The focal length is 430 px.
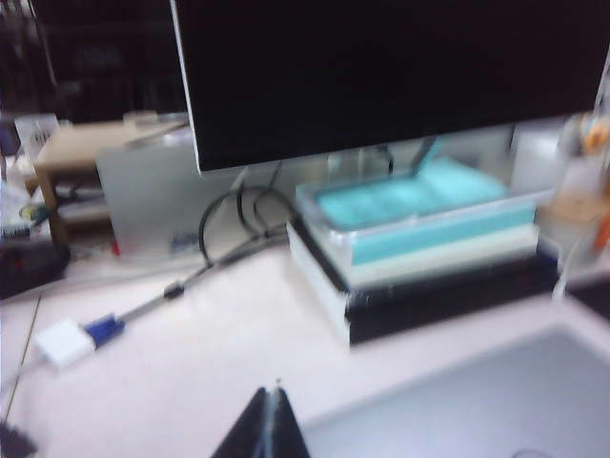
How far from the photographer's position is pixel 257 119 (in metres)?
0.412

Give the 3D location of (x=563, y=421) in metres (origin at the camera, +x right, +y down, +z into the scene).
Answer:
(0.206, 0.157, 0.357)

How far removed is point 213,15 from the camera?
0.353 meters

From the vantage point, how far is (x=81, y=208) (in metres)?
0.615

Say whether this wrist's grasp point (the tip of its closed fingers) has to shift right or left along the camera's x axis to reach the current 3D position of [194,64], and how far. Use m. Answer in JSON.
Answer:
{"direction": "left", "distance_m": 0.091}

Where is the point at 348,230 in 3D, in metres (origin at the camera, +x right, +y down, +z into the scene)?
(0.038, 0.000, 0.469)

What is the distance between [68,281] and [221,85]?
359mm

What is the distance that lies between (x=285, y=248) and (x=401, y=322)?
233 mm

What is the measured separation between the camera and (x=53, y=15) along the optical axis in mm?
590

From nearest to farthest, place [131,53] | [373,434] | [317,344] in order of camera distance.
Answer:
[373,434] → [317,344] → [131,53]

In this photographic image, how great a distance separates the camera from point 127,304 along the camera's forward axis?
531mm

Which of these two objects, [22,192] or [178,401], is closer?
[178,401]

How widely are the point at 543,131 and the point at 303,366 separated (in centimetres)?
52.8

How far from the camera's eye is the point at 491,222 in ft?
1.687

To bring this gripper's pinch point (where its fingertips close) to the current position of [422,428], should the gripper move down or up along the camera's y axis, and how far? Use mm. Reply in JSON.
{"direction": "down", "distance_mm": 122}

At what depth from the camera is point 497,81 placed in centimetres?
49.8

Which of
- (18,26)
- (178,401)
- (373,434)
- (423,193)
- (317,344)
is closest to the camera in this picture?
(373,434)

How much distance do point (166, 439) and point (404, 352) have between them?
24.0 cm

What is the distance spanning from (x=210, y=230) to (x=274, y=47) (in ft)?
1.010

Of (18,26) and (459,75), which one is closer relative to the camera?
(459,75)

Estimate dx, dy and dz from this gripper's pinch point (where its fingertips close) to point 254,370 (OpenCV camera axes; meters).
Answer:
(-0.049, 0.103, 0.339)

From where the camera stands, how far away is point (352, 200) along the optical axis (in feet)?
1.797

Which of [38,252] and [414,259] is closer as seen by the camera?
[414,259]

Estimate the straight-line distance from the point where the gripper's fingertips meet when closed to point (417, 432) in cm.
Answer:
29.6

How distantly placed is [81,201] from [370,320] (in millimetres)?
440

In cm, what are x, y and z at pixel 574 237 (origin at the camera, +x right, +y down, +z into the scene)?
(32.5, 0.9, 54.1)

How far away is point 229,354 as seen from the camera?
453 millimetres
